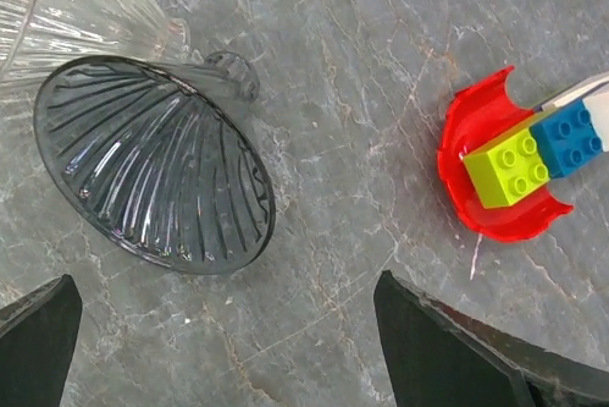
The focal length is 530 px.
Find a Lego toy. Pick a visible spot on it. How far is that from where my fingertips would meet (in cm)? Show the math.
Where the fingertips would meet: at (226, 287), depth ≈ 15.0 cm
Lego toy: at (563, 133), depth ≈ 27.3 cm
Forward = object depth − fingertip depth = 27.3 − 15.0 = 12.3 cm
Right of the fingertips ≈ 17.4 cm
Down from the fingertips ≈ -6.6 cm
Distance = √(forward² + right² + down²) = √(12.3² + 17.4² + (-6.6)²) = 22.3 cm
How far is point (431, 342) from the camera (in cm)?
10.8
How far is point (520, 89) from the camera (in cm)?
34.5
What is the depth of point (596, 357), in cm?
35.6
